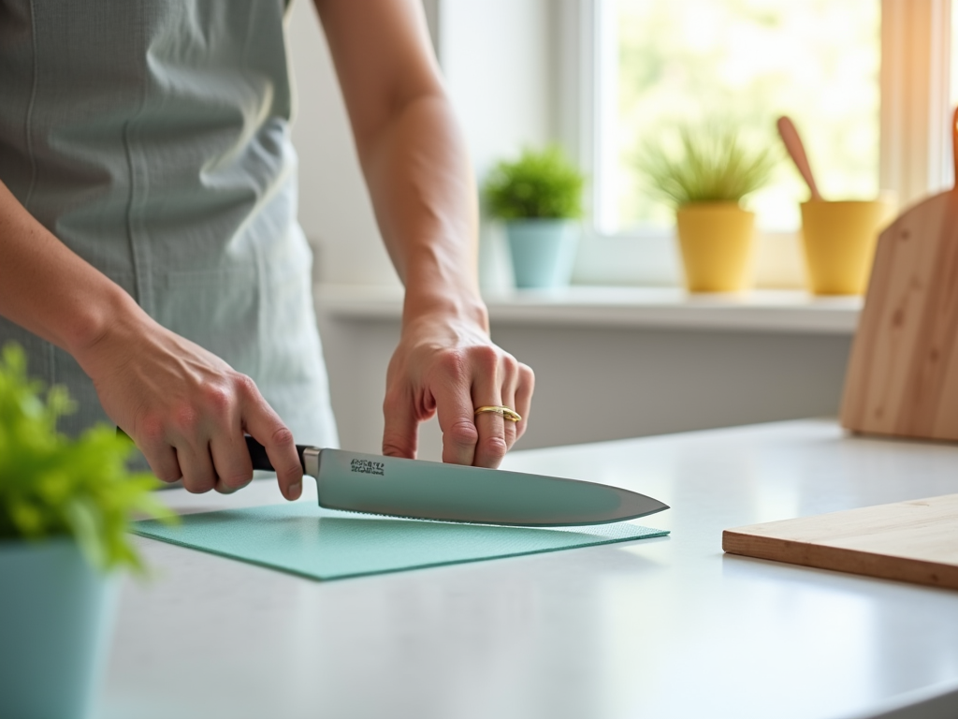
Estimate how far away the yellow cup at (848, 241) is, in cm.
170.3
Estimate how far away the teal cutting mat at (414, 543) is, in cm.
79.3
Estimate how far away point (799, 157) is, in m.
1.61
